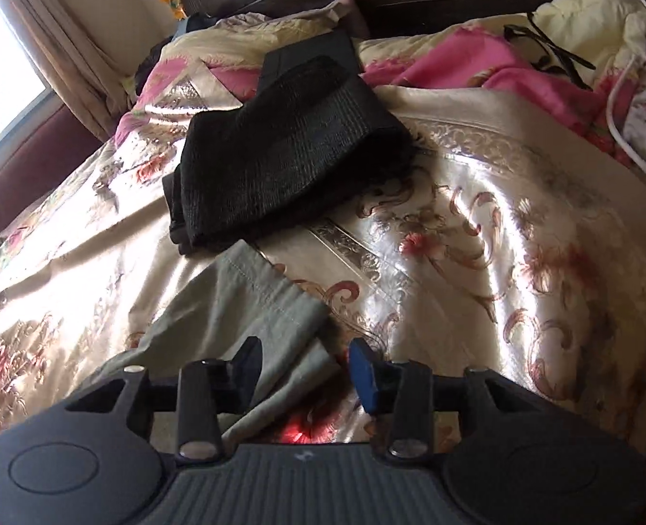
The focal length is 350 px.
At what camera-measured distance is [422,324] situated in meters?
0.167

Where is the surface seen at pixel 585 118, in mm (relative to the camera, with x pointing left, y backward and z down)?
(-190, -188, -102)

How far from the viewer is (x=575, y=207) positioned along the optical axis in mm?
147

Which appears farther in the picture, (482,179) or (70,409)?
(482,179)

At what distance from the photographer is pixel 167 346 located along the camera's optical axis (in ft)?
0.721

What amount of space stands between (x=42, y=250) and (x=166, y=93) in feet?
1.523

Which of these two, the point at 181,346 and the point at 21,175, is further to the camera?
the point at 21,175

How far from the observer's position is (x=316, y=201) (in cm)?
27.8

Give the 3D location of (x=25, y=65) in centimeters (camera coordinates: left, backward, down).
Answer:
(196.3, -146.4, -132.6)

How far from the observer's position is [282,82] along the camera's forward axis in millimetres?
374

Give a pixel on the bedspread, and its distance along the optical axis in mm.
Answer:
(499, 226), 170 mm

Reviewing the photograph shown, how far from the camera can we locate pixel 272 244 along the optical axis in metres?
0.279

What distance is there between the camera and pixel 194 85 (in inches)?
25.10

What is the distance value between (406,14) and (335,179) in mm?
510

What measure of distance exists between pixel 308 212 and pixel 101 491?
0.832 feet

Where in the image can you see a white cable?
(618,130)

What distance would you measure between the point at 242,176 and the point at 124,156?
565 mm

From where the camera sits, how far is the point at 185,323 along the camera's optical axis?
227 millimetres

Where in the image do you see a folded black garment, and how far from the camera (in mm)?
(288, 155), 317 mm
